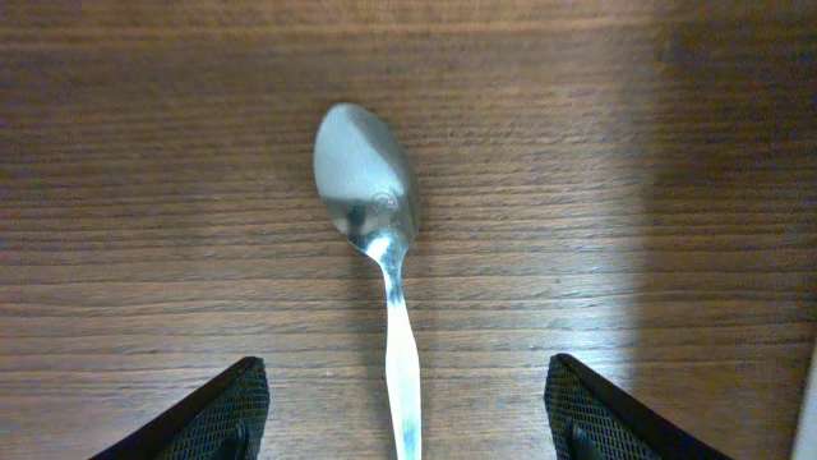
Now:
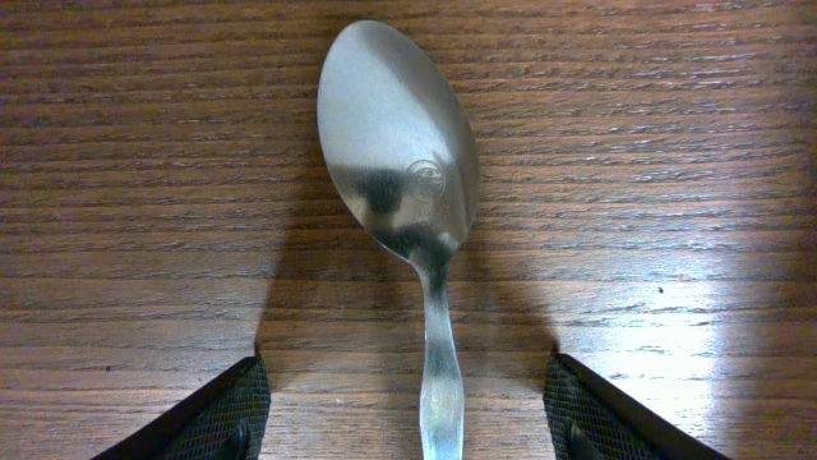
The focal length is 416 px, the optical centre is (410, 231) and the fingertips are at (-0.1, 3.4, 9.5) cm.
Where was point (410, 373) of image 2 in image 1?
[381, 349]
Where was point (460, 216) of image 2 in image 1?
[409, 230]
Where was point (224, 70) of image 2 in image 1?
[249, 135]
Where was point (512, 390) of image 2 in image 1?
[458, 361]
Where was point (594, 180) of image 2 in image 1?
[503, 204]
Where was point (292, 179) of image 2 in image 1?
[294, 207]
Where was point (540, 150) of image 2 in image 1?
[464, 184]
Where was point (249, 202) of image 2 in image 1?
[264, 224]
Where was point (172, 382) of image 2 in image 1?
[202, 362]
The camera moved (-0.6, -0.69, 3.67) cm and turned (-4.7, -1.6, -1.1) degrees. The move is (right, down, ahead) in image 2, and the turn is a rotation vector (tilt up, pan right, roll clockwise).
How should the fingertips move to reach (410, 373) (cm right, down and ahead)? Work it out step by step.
In image 1: (381, 349)
Lens distortion: small
Corrected for the turn = (381, 349) rotated by (4.7, 1.6, 1.1) degrees = (391, 312)
Shift in y = 312 - 373 = -61 px
Pixels from centre = 312 - 231 = 81 px
Depth = (focal length × move down - pixels from centre × move ahead) / shift = (416 × (-0.69) - 81 × 3.67) / (-61) = (-287.04 - 297.27) / (-61) = -584.31 / (-61) = 9.6 cm
Right of the camera = (x - centre x) × depth / focal length = (410 - 410) × 9.6 / 416 = 0.0 cm
Down from the camera = (y - centre y) × depth / focal length = (373 - 231) × 9.6 / 416 = 3.3 cm
From the fingertips = (right, down, depth) - fingertips = (0.0, 3.3, 9.6) - (-0.1, 3.4, 9.5) = (0.1, -0.1, 0.1) cm
Between the fingers? yes
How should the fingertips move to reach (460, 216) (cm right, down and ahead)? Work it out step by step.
In image 1: (409, 230)
Lens distortion: small
Corrected for the turn = (409, 230) rotated by (4.7, 1.6, 1.1) degrees = (421, 196)
Shift in x = 421 - 460 = -39 px
Pixels from centre = 421 - 410 = 11 px
Depth = (focal length × move right - pixels from centre × move ahead) / shift = (416 × (-0.6) - 11 × 3.67) / (-39) = (-249.6 - 40.37) / (-39) = -289.97 / (-39) = 7.4 cm
Right of the camera = (x - centre x) × depth / focal length = (460 - 410) × 7.4 / 416 = 0.9 cm
Down from the camera = (y - centre y) × depth / focal length = (216 - 231) × 7.4 / 416 = -0.3 cm
From the fingertips = (right, down, depth) - fingertips = (0.9, -0.3, 7.4) - (-0.1, 3.4, 9.5) = (1.0, -3.7, -2.1) cm
Between the fingers? no
